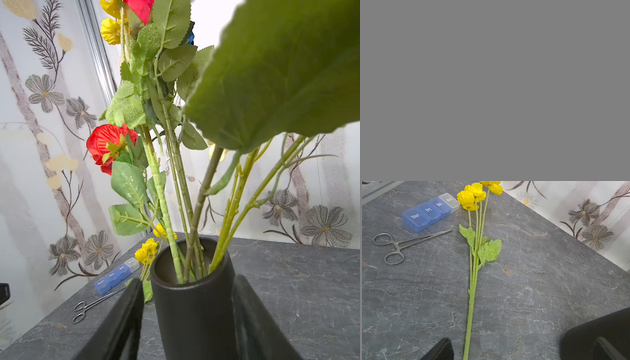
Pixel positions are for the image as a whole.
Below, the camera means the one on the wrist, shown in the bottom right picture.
The blue pill box located at (430,209) sits 31.5 cm from the gripper's fingertips.
